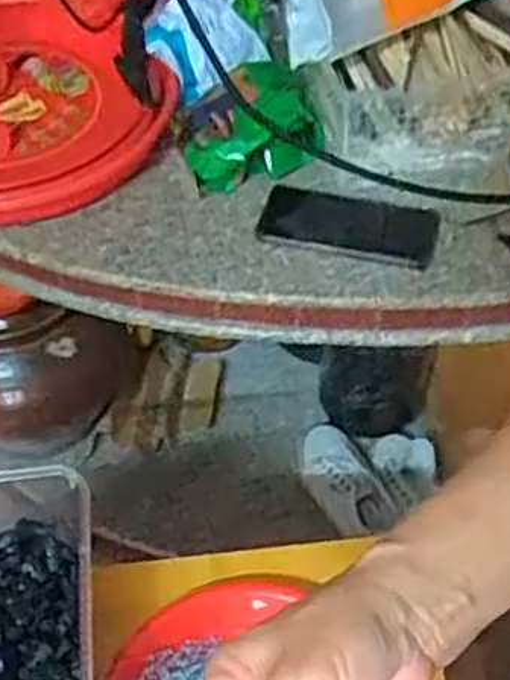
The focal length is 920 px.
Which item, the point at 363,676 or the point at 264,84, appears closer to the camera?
the point at 363,676

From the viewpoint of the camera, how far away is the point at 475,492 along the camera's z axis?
0.371m

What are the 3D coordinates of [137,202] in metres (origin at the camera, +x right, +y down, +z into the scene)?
(-0.122, -0.138, 0.985)

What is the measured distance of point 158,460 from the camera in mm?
1445

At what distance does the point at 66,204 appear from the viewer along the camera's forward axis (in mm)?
950

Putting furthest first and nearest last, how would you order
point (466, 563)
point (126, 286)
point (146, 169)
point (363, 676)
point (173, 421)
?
point (173, 421) > point (146, 169) > point (126, 286) > point (466, 563) > point (363, 676)

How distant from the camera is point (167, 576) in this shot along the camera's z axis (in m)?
0.773

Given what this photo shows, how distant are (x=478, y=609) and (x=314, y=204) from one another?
682 mm

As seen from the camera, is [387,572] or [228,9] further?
[228,9]

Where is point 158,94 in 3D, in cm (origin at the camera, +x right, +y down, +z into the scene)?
(-10.4, -25.6, 103.8)

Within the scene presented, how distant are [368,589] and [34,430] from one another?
104.2 cm

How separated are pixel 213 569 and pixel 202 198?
402 mm

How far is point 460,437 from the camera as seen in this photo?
4.454ft

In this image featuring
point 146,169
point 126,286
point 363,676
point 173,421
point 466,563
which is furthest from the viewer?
point 173,421

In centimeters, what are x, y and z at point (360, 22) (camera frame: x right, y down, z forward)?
(10.3, -30.7, 97.7)

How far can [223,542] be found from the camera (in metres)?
1.364

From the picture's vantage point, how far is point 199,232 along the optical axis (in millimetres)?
947

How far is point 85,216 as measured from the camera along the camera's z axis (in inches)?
38.05

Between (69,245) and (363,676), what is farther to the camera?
(69,245)

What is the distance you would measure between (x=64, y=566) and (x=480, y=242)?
1.642 ft

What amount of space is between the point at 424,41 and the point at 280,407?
0.684 meters

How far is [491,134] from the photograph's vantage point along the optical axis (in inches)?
38.57

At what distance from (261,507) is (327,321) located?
22.56 inches
